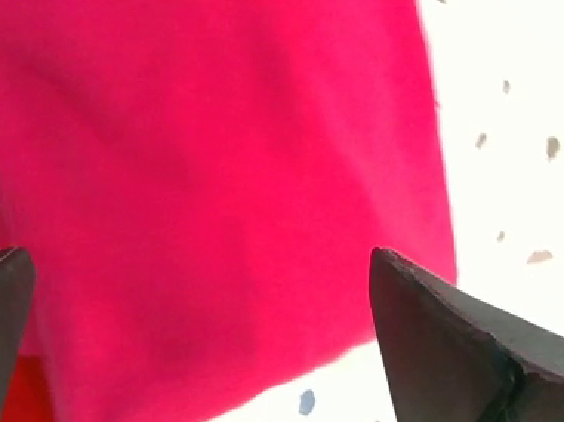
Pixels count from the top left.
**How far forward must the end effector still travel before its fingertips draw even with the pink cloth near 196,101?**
About 101 mm.

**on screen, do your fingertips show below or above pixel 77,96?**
Below.

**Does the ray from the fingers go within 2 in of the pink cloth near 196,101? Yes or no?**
Yes.

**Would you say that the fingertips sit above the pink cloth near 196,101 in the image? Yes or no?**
No.

